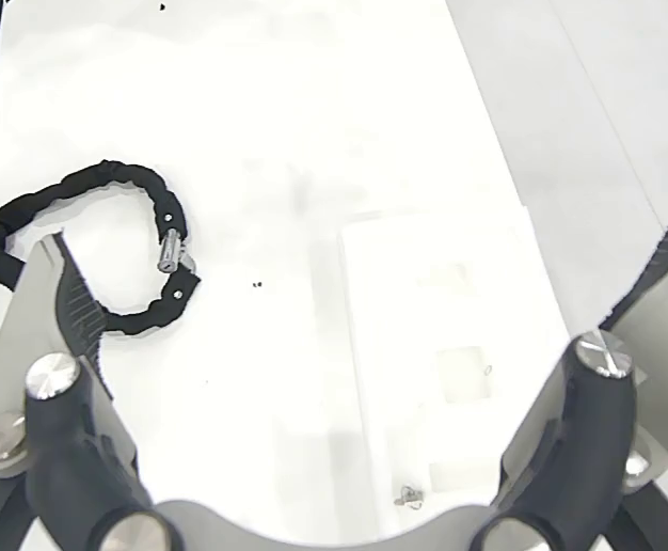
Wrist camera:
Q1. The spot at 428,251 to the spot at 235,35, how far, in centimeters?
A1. 38.0 centimeters

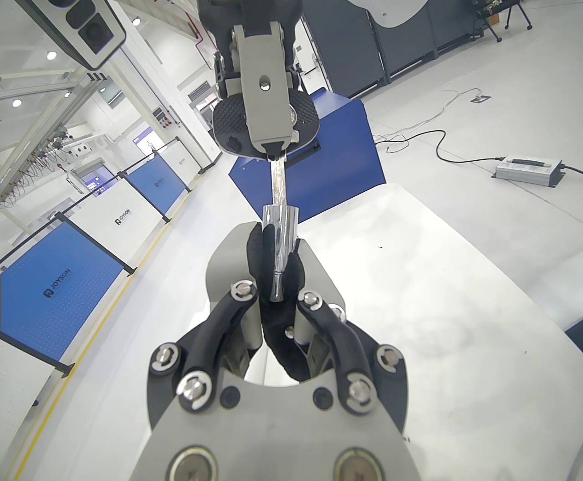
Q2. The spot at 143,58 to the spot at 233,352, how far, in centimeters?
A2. 638.6 centimeters

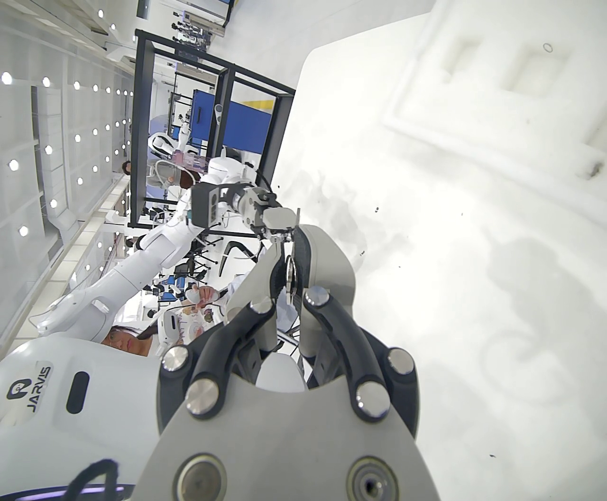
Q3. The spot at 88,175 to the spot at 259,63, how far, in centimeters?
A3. 472.9 centimeters

